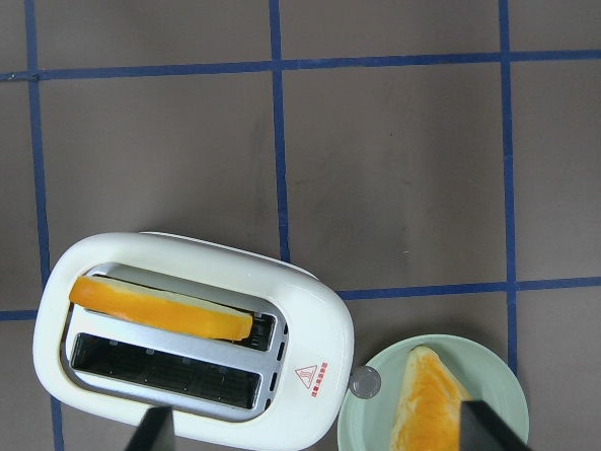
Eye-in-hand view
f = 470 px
To line the gripper up with the pale green plate near column 365, row 421 in its own frame, it must move 16.7cm down.
Depth-wise, along the approach, the white two-slot toaster near column 264, row 392 lies in front of the fingers by 16.5cm.
To line up with the white two-slot toaster near column 264, row 392, the gripper must shift left.
For the fingers to line up with the pale green plate near column 365, row 421, the hand should shift 7.9cm to the right.
Measured along the approach axis, the fingertips are short of the pale green plate near column 365, row 421 by 32.2cm.
